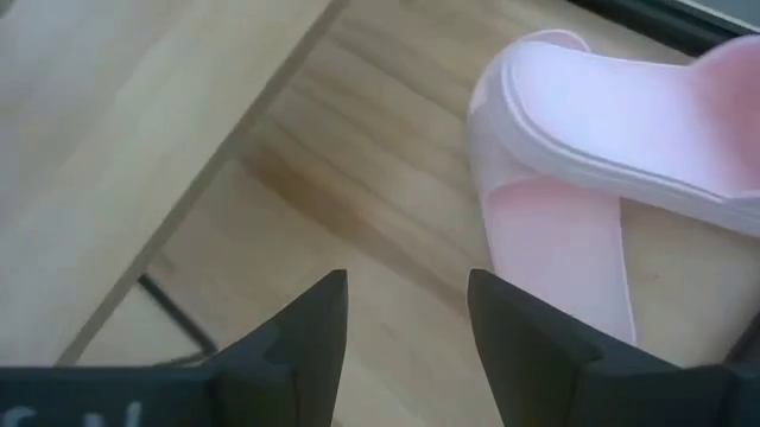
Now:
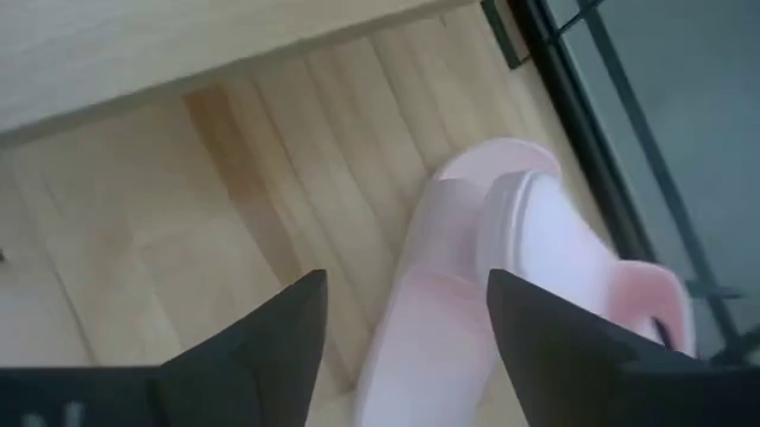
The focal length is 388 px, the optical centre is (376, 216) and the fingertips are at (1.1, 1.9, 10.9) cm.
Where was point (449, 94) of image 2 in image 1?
[445, 50]
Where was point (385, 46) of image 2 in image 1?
[363, 47]
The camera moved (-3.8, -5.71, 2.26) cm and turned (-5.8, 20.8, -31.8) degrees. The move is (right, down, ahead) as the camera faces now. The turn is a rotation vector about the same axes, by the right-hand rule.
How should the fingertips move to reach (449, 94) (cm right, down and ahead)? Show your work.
In image 1: (445, 50)
Lens distortion: small
Corrected for the turn = (445, 50) rotated by (5.8, -20.8, 31.8) degrees = (399, 35)
Disparity in y = 35 - 94 = -59 px
Pixels from centre = 35 - 216 = -181 px
Depth = (focal length · move down - pixels from centre · move ahead) / disparity = (388 · (-5.71) - (-181) · 2.26) / (-59) = (-2215.48 - (-409.06)) / (-59) = -1806.42 / (-59) = 30.6 cm
Right of the camera = (x - centre x) · depth / focal length = (449 - 376) · 30.6 / 388 = 5.8 cm
Down from the camera = (y - centre y) · depth / focal length = (94 - 216) · 30.6 / 388 = -9.6 cm
Offset = (right, down, depth) - fingertips = (5.8, -9.6, 30.6) - (1.1, 1.9, 10.9) = (4.7, -11.5, 19.7) cm
If I closed now, would that point be between the fingertips? no
